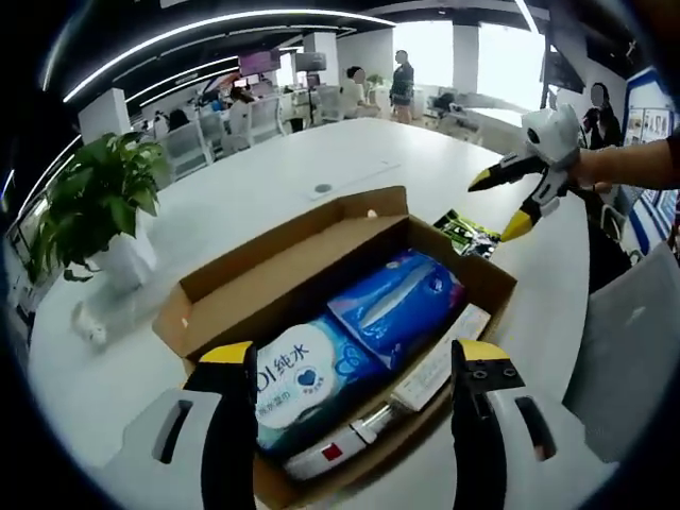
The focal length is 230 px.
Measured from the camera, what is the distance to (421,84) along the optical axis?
3702mm

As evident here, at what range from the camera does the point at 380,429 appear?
0.151 metres

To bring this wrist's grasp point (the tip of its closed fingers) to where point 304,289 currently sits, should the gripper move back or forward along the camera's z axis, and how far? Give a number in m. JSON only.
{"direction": "forward", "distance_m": 0.082}

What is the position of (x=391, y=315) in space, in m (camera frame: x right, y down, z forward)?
(0.039, 0.065, 0.206)

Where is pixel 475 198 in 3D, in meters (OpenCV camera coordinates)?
(0.289, -0.112, 0.455)

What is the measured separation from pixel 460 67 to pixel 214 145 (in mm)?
4708

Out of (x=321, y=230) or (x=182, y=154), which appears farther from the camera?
(x=182, y=154)

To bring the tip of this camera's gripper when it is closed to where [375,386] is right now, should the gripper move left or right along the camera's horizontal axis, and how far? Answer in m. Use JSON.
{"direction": "right", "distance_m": 0.027}

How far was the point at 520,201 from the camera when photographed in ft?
1.468

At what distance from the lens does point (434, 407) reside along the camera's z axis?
122mm

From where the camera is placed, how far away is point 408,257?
0.262 m

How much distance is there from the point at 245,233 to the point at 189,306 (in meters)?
0.195

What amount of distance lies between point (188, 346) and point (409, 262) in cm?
25.0

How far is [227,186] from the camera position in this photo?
57.3 cm

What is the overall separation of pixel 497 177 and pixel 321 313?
0.304 metres

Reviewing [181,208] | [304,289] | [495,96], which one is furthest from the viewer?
[495,96]

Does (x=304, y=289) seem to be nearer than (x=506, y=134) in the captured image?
Yes

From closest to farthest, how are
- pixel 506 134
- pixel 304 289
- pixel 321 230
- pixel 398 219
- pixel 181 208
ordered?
pixel 304 289 → pixel 398 219 → pixel 321 230 → pixel 181 208 → pixel 506 134

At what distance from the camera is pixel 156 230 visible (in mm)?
450

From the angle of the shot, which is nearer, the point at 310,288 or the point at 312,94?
the point at 310,288

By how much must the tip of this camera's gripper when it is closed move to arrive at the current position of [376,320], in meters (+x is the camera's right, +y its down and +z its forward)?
(0.028, 0.019, 0.079)

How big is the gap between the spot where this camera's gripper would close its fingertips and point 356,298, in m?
0.100

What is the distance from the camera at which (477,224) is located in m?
0.385

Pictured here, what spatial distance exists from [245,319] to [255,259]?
158 millimetres

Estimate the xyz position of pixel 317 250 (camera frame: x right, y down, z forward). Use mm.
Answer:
(-41, 4, 278)

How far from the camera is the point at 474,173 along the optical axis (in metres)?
0.552

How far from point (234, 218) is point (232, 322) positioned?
1.106ft
